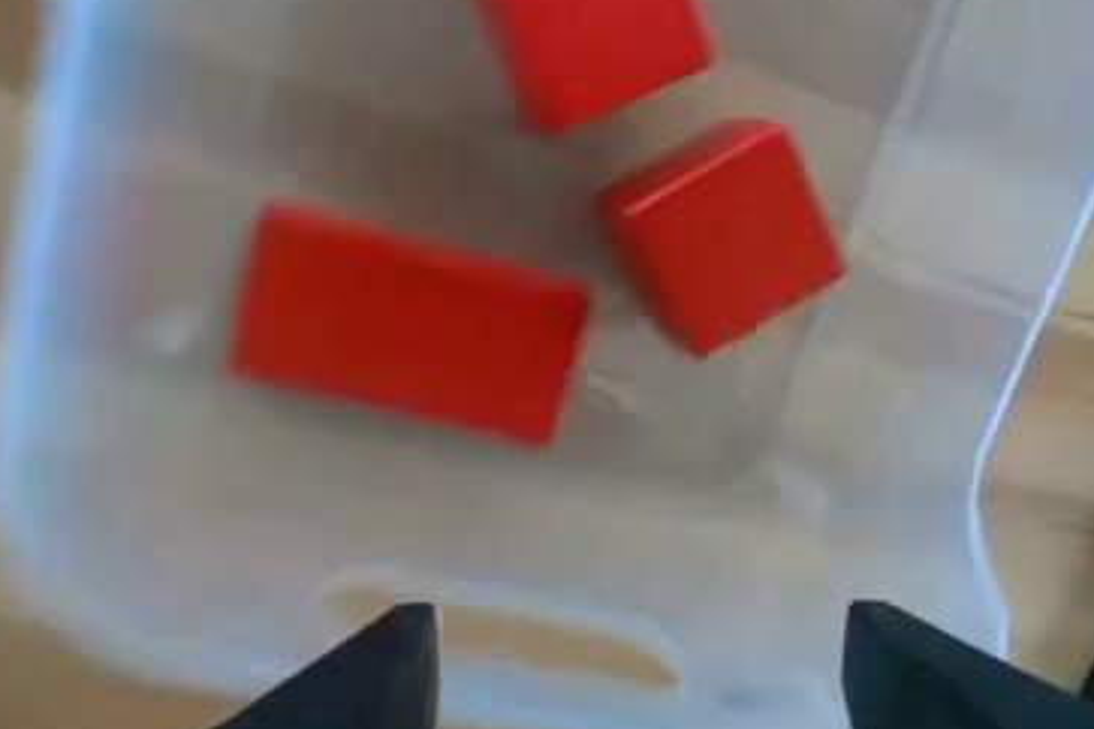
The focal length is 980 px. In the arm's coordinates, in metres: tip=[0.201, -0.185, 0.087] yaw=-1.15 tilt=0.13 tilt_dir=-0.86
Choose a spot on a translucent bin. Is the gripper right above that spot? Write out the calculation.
Translucent bin: pixel (477, 655)
Going straight down, the gripper lands at: (565, 444)
Offset right in the picture ≈ -0.016 m
Offset up in the picture ≈ -0.058 m
Picture right, in the arm's axes = (cos(yaw), sin(yaw)) = (cos(-1.15), sin(-1.15)) = (0.408, -0.913)
Picture up, in the arm's axes = (-sin(yaw), cos(yaw)) = (0.913, 0.408)
Move = offset right * picture right + offset up * picture up = -0.016 * (0.408, -0.913) + (-0.058) * (0.913, 0.408) = (-0.059, -0.009) m
Goal = tip + move = (0.201, -0.185) + (-0.059, -0.009) = (0.142, -0.194) m
Length of the move = sqrt((-0.059)^2 + (-0.009)^2) = 0.060 m
Lined up (within 0.02 m)? 0.060 >= 0.02, so no
